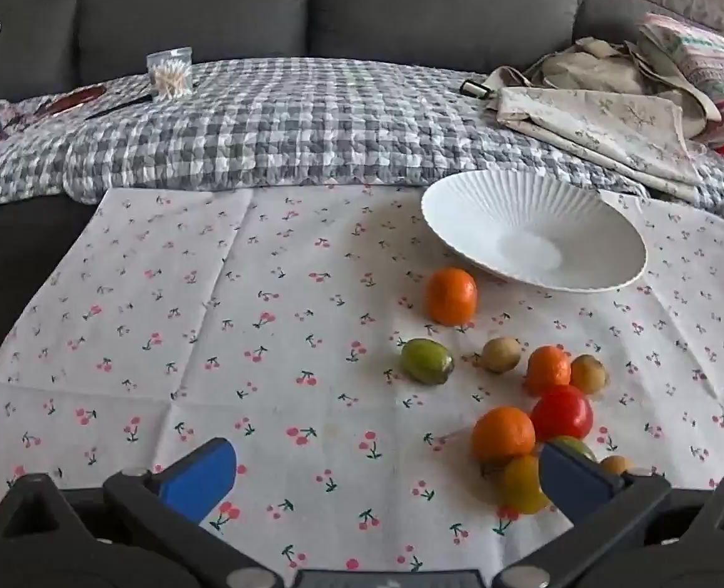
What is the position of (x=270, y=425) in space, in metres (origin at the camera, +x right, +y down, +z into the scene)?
(-0.057, 0.080, 0.275)

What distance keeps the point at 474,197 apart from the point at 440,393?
0.24 metres

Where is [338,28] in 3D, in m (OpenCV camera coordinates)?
(-0.056, -0.571, 0.884)

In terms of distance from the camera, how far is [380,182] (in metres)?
0.51

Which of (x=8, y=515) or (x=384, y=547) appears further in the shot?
(x=384, y=547)

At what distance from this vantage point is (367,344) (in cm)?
33.1

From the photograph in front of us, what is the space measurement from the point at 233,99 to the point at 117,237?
252 millimetres

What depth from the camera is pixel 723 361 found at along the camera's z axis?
31.4 centimetres

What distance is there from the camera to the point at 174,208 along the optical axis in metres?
0.49

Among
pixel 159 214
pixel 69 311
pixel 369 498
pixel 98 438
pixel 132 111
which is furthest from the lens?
pixel 132 111

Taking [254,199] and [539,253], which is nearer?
[539,253]

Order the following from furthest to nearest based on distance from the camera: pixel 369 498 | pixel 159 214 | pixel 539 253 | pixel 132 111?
pixel 132 111
pixel 159 214
pixel 539 253
pixel 369 498

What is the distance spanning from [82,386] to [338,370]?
0.19 metres

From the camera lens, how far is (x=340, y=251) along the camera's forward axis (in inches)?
16.62

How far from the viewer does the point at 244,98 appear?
0.57m

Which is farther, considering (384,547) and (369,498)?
(369,498)

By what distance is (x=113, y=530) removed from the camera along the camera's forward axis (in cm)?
8.1

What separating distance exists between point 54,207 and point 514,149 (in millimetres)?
581

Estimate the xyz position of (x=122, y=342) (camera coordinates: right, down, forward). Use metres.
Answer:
(-0.184, 0.034, 0.324)

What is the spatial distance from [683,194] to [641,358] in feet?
1.10

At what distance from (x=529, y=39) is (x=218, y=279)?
33.14 inches

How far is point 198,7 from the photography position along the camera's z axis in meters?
0.85

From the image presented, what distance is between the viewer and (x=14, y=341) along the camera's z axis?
12.62 inches
